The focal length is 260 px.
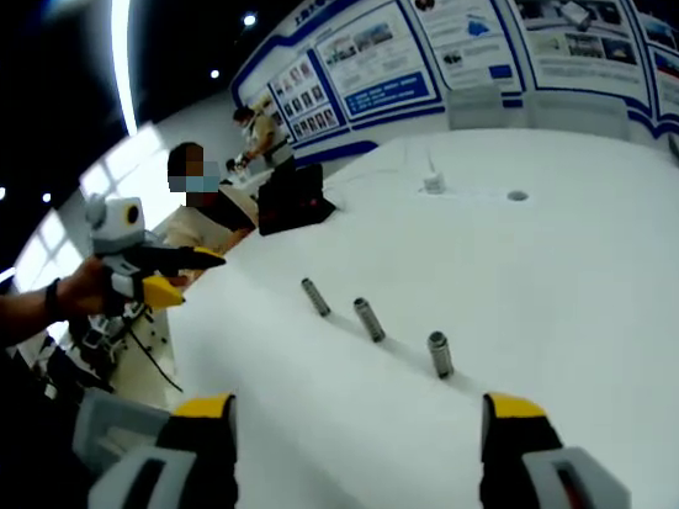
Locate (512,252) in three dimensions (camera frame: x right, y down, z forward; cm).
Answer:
(21.8, -0.7, 27.7)

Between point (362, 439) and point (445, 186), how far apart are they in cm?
48.6

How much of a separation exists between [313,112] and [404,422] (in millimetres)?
3402

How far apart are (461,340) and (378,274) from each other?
16.0cm

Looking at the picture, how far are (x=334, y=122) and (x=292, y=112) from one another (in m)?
0.772

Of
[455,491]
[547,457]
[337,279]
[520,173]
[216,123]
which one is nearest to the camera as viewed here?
[547,457]

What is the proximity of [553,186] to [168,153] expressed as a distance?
469.2 cm

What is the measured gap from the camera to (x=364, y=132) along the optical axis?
2.672 m

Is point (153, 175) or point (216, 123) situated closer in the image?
point (153, 175)

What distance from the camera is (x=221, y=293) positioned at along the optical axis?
0.534m

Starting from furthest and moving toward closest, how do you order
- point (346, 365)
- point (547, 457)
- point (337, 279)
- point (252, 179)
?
point (252, 179) → point (337, 279) → point (346, 365) → point (547, 457)

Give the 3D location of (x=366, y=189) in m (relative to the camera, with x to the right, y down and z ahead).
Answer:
(0.070, -0.174, 0.670)

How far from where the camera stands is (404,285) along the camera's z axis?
31.6 cm

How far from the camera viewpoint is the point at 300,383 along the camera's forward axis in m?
0.256

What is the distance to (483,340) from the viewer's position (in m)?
0.205

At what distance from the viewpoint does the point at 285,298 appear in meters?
0.404

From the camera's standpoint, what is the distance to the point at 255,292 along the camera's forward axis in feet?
1.529

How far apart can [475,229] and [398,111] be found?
7.627 feet

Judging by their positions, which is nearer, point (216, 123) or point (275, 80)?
point (275, 80)

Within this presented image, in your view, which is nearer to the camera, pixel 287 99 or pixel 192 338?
pixel 192 338

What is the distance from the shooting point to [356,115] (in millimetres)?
2564

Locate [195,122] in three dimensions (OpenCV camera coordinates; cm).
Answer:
(-248.7, -229.2, 352.3)

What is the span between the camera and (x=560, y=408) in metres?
0.117
